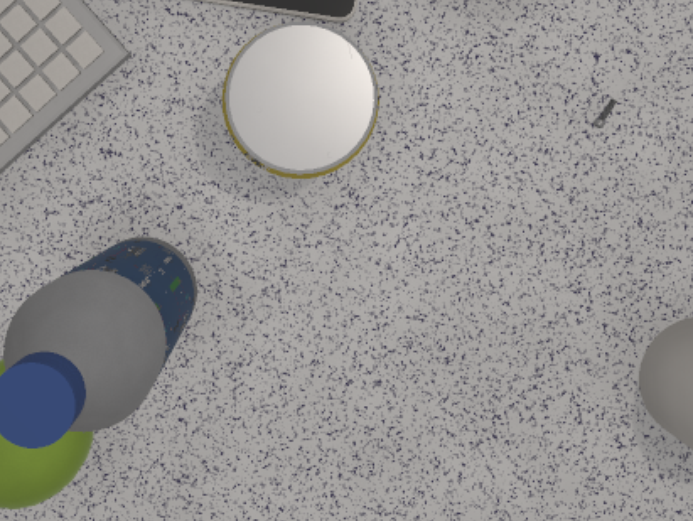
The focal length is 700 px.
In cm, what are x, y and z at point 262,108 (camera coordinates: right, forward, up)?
(-3.9, 31.9, 7.0)

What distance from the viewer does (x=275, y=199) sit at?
429 mm

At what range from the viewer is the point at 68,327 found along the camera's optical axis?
0.269m

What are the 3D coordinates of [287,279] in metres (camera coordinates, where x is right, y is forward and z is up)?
(-0.037, 0.437, -0.011)

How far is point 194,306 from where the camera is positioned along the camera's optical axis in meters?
0.432

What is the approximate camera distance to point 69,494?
17.61 inches

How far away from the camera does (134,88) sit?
41.0 cm

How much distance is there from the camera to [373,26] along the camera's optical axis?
16.40 inches

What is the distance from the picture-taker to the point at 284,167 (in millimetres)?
324

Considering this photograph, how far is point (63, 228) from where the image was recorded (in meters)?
0.420

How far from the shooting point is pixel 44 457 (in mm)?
371
